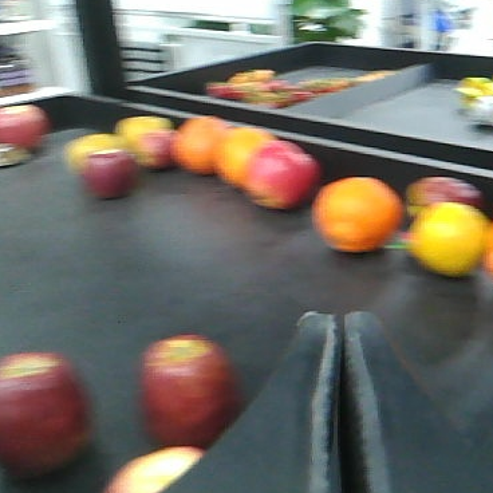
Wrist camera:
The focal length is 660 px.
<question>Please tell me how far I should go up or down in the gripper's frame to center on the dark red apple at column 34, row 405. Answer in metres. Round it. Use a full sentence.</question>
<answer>The up/down offset of the dark red apple at column 34, row 405 from the tool axis, in the gripper's frame, is 0.22 metres down.</answer>
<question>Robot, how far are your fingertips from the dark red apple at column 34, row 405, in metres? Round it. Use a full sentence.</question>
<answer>Measured at the fingertips, my distance to the dark red apple at column 34, row 405 is 0.40 metres.</answer>
